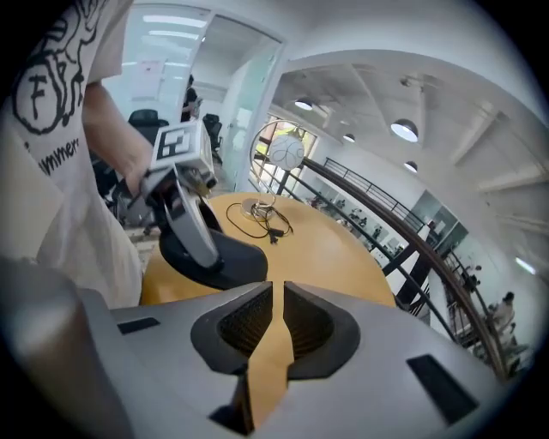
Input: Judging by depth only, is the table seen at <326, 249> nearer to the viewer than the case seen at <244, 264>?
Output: no
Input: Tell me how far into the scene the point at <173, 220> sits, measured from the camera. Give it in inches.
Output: 4.8in
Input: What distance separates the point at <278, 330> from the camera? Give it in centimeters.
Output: 26.2cm
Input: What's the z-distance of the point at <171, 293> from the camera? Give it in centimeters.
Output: 23.4cm
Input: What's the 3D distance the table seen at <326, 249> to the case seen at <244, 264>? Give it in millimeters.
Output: 496mm
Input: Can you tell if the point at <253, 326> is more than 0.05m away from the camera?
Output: yes
